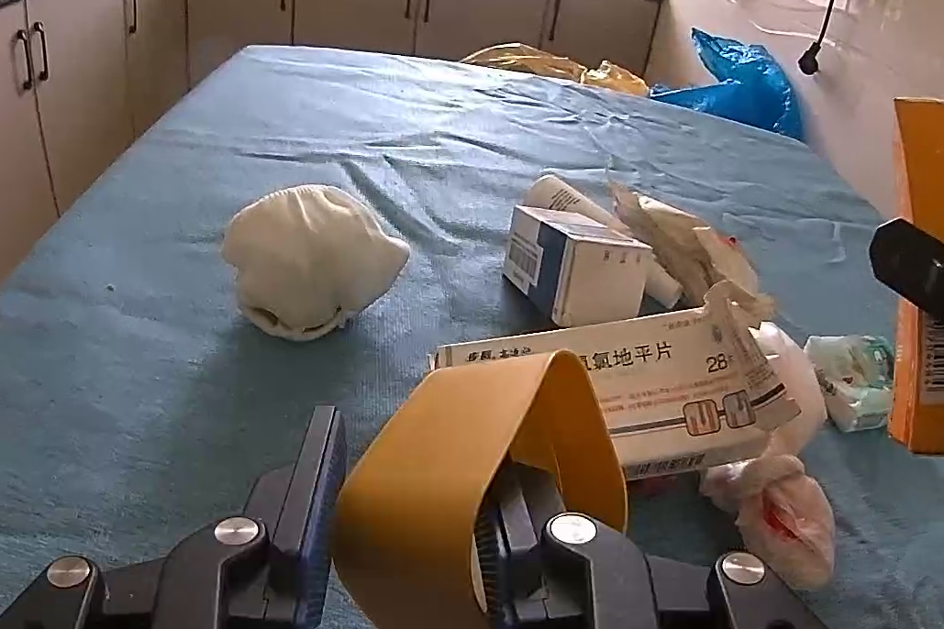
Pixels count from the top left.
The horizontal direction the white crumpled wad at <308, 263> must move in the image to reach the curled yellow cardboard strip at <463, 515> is right.
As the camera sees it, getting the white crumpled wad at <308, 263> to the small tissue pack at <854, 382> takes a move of 26 cm right, 6 cm down and 1 cm forward.
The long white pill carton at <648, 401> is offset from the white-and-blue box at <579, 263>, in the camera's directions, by 1 cm right, 4 cm down and 4 cm back.
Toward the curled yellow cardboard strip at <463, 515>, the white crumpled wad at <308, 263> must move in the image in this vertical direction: down.
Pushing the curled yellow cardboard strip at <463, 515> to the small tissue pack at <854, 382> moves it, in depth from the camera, farther
